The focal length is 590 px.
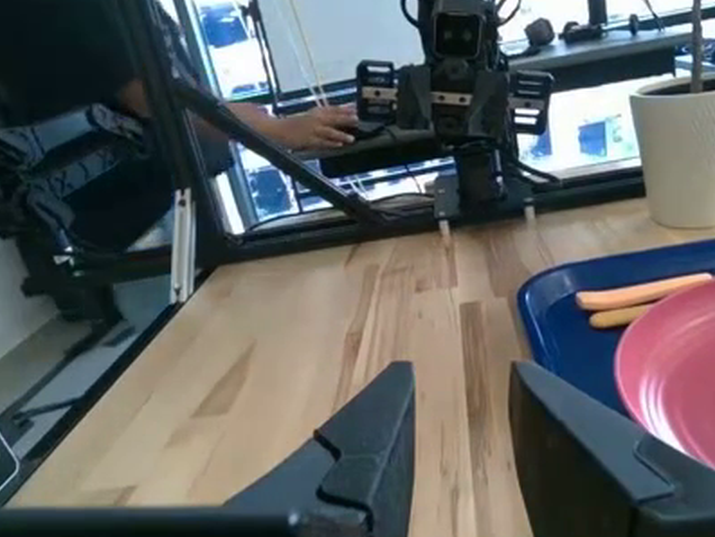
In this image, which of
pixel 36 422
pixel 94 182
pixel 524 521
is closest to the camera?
pixel 524 521

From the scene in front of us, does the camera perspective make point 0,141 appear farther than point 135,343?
Yes

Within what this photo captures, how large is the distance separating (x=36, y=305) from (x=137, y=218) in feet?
9.00

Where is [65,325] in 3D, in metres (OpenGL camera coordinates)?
(-1.646, -0.326, -3.459)

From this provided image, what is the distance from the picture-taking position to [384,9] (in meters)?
3.11

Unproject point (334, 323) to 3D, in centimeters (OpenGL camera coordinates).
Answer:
(-2.1, -5.3, -56.4)

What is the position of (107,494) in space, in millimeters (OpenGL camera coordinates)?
(-165, -150, -397)

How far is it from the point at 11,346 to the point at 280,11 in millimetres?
2304

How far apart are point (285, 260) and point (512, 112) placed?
1.156ft

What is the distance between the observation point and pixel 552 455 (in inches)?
3.13

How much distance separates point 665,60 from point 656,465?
1.18m

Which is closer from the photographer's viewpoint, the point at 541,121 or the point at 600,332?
the point at 600,332

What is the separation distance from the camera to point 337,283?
65.6cm

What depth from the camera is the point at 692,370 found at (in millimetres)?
345

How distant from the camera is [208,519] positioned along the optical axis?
35 mm

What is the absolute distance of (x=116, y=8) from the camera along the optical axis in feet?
2.25

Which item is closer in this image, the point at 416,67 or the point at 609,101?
the point at 416,67

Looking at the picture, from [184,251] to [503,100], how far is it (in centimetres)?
42.7

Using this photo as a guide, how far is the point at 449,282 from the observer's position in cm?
59.3

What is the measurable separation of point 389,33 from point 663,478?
3355mm

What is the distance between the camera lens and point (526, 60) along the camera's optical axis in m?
1.09

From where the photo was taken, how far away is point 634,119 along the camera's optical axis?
586mm

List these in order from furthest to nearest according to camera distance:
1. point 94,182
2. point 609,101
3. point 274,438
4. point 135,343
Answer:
point 609,101 > point 94,182 > point 135,343 > point 274,438
